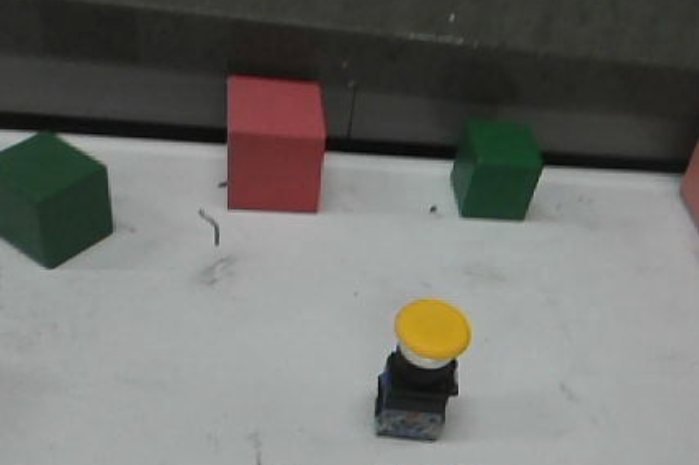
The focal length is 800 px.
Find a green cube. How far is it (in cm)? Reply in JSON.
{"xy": [45, 189], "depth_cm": 43.9}
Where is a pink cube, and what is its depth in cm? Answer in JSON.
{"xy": [277, 126], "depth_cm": 49.6}
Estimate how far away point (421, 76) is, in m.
0.556
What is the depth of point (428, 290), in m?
0.518
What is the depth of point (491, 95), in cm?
57.7
